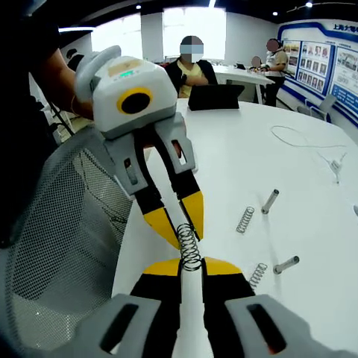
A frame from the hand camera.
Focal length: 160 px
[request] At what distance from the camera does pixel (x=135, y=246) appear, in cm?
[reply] It's 23.8 cm away.
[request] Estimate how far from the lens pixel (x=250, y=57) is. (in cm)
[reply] Roughly 320.5 cm from the viewpoint.
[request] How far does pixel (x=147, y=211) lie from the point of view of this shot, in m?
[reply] It's 0.139 m away.
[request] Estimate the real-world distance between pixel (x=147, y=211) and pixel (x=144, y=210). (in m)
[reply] I'd say 0.003 m.
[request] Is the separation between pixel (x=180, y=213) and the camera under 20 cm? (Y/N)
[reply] N.
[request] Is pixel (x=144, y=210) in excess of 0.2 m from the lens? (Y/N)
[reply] N.
